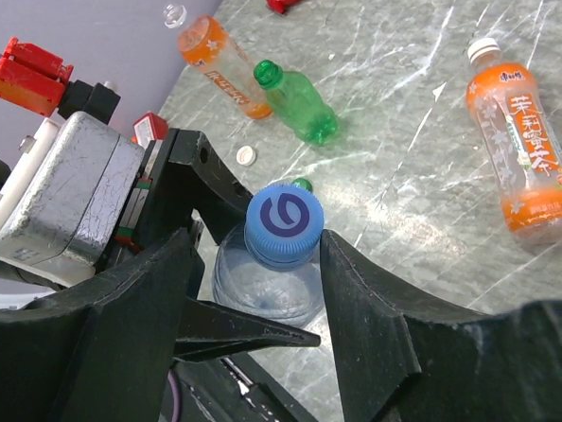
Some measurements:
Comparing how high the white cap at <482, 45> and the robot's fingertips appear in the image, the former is higher.
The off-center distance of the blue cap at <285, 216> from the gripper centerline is 1.3 centimetres right.
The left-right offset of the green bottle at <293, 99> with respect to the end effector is 3.6 centimetres right.
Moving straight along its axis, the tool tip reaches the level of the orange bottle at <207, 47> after 35.3 centimetres.
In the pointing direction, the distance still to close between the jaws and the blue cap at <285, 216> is 0.5 centimetres.
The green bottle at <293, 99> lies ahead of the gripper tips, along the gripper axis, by 28.4 centimetres.
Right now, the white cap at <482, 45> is 39.7 centimetres from the gripper tips.
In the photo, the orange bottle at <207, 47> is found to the left of the gripper.
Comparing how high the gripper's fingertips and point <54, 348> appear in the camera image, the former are higher.
